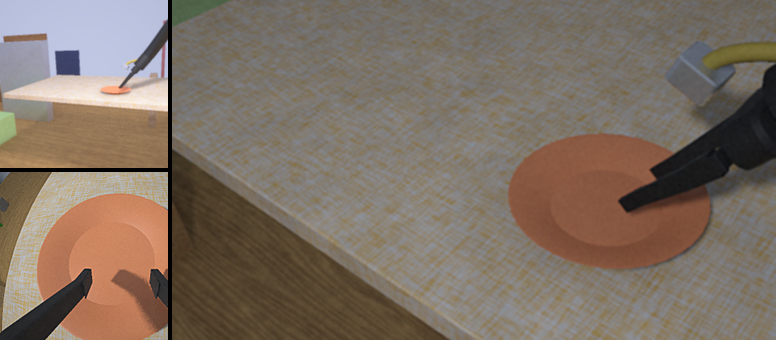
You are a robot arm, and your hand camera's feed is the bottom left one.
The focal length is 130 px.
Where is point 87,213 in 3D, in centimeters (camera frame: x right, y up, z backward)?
(0.3, 5.5, -16.3)

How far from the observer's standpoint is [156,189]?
154mm

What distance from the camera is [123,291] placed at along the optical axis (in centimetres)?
12.0

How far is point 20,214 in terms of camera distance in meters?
1.922

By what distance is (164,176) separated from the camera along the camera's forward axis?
0.520 feet

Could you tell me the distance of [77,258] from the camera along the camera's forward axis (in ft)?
0.502

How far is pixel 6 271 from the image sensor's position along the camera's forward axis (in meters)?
1.544

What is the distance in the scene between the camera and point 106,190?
186 mm

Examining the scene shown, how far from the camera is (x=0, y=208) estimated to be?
2183 millimetres

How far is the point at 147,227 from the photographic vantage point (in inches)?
5.12
